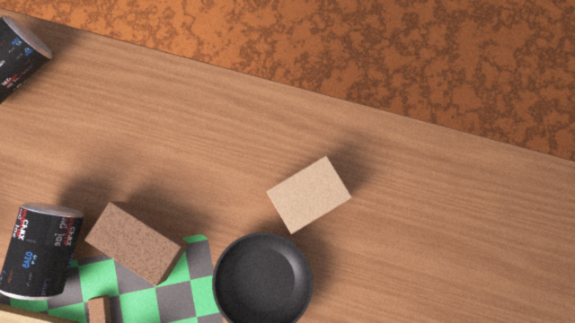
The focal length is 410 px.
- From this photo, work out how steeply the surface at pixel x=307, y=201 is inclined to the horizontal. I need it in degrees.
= 0
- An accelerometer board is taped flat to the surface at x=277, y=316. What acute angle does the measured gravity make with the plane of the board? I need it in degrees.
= 54
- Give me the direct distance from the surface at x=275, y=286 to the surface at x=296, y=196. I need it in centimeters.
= 12.8
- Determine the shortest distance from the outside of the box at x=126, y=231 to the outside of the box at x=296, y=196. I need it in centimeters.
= 12.8
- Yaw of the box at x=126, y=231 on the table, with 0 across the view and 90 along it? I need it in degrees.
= 31
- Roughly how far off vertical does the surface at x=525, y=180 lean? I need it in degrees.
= 90
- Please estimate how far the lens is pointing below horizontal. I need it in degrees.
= 84
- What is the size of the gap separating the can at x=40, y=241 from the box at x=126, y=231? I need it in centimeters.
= 1.6
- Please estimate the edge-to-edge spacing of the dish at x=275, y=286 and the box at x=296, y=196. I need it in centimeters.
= 0.8
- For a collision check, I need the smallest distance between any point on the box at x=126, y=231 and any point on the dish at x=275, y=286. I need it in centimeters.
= 4.8
